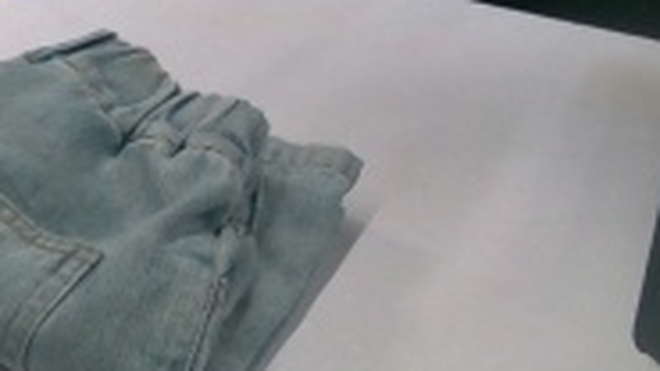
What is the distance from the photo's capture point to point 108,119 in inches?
12.02

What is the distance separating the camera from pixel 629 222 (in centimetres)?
40.7

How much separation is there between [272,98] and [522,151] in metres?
0.141

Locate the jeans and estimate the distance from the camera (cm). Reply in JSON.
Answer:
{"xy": [105, 226], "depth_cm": 27.2}

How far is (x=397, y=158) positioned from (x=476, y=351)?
133 mm

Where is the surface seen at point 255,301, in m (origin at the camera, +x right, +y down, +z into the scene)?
(-0.030, 0.045, 0.302)

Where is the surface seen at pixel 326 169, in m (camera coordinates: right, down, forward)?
(-0.003, -0.007, 0.350)

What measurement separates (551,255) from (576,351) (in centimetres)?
5.9

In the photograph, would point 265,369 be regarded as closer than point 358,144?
Yes

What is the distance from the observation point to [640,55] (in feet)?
1.863

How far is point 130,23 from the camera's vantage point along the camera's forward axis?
520 millimetres

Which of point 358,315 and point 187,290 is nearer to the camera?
point 187,290

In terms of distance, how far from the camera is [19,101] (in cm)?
29.1

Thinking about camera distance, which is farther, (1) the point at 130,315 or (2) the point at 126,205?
(2) the point at 126,205

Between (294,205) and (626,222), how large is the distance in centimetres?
16.8

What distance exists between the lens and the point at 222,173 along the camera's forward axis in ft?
0.937

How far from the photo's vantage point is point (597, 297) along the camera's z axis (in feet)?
1.174

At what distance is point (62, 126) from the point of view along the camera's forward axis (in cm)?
28.9
